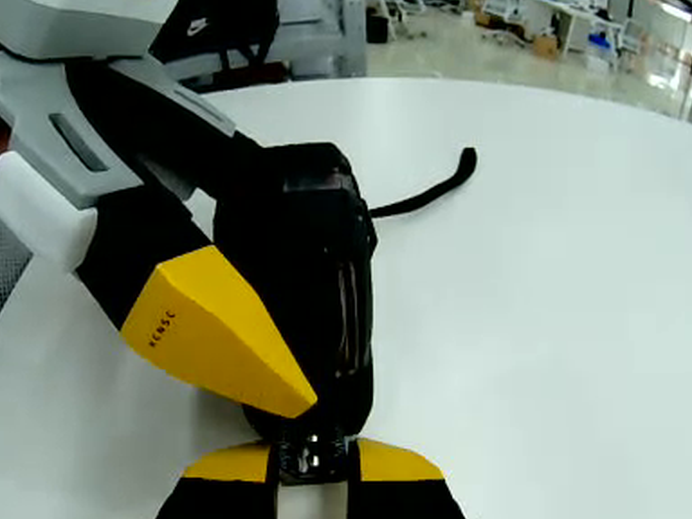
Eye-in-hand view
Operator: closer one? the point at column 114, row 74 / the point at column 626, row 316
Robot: the point at column 114, row 74
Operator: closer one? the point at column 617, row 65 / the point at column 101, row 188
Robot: the point at column 101, row 188
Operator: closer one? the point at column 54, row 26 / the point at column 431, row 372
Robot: the point at column 54, row 26
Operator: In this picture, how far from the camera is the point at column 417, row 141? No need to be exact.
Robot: roughly 0.30m
